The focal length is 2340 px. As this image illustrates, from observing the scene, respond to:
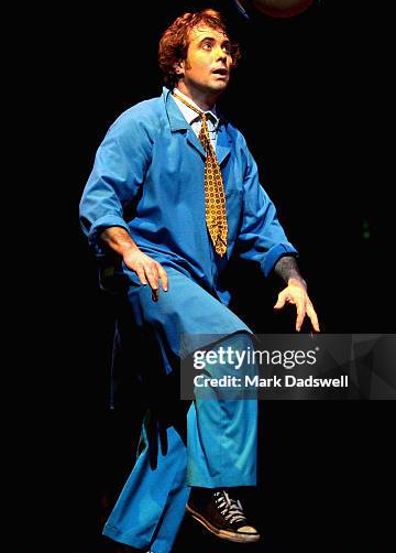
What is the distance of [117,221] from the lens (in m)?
5.13

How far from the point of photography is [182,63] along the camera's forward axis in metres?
5.89

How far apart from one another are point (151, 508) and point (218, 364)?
1.35ft

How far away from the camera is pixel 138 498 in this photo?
17.5 ft

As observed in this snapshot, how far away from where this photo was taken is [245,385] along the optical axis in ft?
16.8

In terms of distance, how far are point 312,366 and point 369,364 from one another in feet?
1.38

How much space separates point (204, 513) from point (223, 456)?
0.32m

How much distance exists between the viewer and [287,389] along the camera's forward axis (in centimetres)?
813

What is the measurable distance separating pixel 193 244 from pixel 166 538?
70 cm

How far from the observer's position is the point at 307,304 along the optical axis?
18.0 feet

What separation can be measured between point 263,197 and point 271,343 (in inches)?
58.7

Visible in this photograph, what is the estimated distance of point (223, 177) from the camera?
5.72 metres

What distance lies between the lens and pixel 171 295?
5259 millimetres

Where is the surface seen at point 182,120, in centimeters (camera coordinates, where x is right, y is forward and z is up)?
(-4, 565, 38)

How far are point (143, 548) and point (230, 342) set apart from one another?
0.51 meters

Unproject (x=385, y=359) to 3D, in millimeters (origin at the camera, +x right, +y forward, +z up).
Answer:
(671, 8381, -297)

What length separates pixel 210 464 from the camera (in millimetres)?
4965

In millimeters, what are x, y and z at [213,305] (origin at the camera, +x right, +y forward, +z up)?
(36, 5219, -65)
